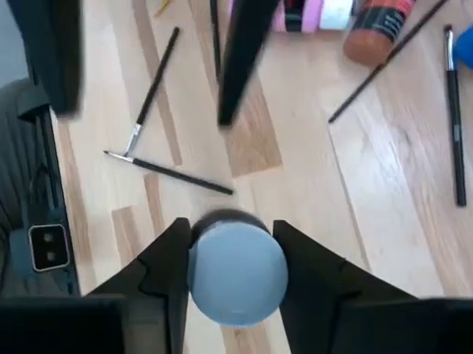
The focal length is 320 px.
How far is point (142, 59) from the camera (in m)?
0.329
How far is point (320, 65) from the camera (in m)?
0.276
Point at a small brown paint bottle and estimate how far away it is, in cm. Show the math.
Pixel: (382, 15)
Edge pixels: (356, 17), (397, 37)
Apparent size = sqrt((397 - 356)^2 + (37 - 17)^2) = 46 px
Real size ≈ 3.3 cm
Distance from the camera = focal length * real size / apparent size = 320 * 3.3 / 46 = 23.0 cm
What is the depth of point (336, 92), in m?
0.270
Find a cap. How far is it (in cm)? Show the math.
Pixel: (237, 265)
Edge pixels: (237, 221), (237, 326)
Apparent size = 326 - 221 = 105 px
Real size ≈ 2.7 cm
Distance from the camera = focal length * real size / apparent size = 320 * 2.7 / 105 = 8.2 cm
